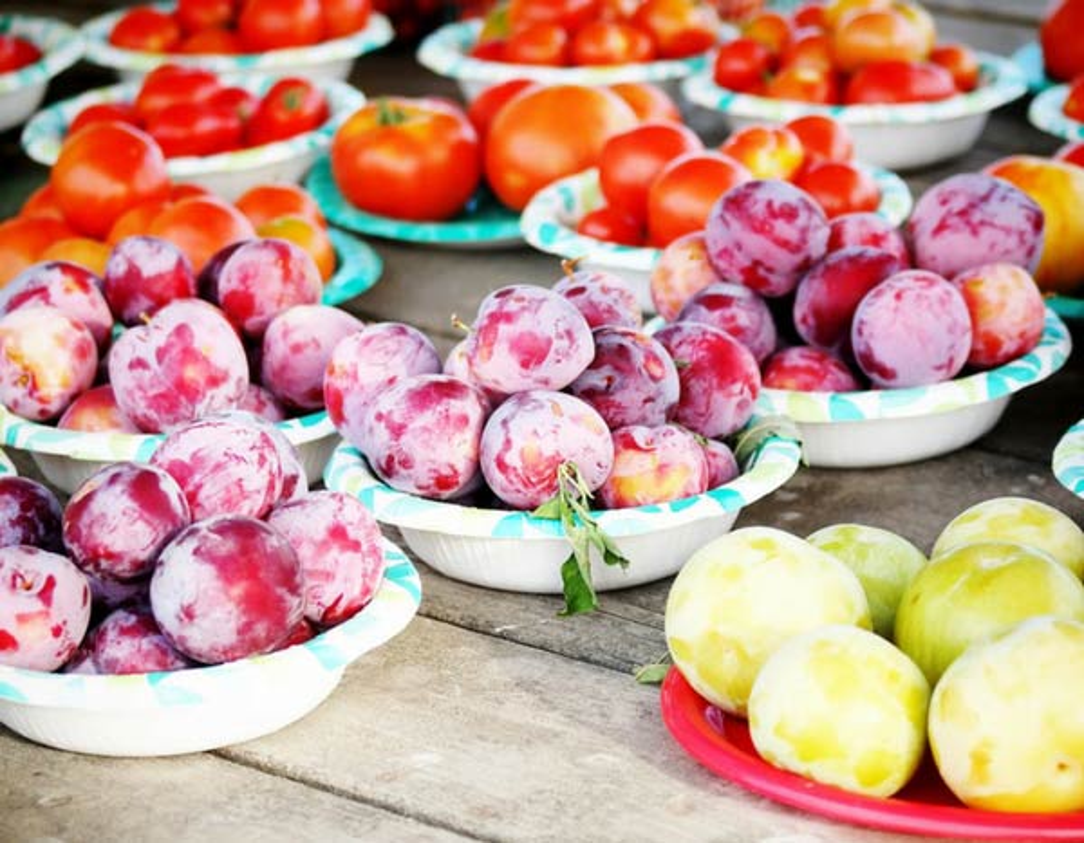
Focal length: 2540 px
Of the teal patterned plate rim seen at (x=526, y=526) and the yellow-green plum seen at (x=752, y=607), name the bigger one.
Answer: teal patterned plate rim
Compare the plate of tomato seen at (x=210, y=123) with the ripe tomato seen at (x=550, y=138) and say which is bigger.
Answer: plate of tomato
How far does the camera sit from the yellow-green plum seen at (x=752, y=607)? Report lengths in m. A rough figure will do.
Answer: 0.8
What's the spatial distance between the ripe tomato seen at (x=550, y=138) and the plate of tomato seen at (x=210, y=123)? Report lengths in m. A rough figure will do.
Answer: 0.2
